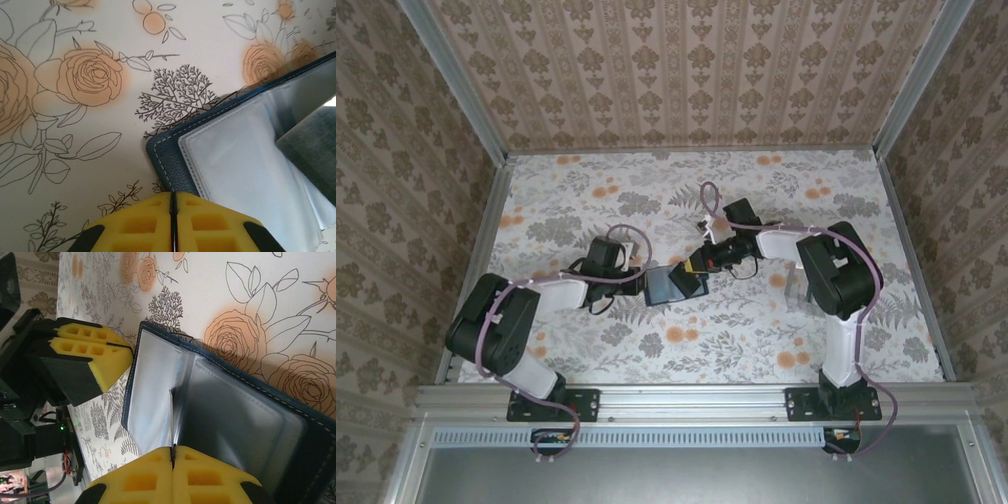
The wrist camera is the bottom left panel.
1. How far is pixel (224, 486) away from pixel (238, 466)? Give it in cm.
4.2
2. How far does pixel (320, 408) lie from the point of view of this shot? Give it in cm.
8.1
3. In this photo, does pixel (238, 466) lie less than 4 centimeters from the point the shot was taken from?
no
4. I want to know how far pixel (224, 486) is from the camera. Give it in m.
0.061
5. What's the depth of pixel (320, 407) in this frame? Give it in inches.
3.2
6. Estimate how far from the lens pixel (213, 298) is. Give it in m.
0.121
